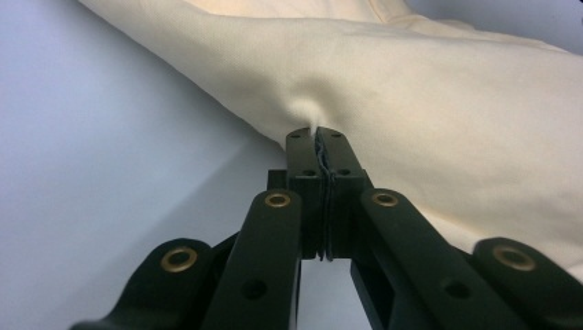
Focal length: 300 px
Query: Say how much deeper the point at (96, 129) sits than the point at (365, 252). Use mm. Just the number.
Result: 47
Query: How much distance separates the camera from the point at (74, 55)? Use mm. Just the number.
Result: 135
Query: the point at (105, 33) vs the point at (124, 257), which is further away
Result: point at (105, 33)
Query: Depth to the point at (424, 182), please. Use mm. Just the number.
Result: 144
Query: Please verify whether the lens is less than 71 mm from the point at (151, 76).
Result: No.
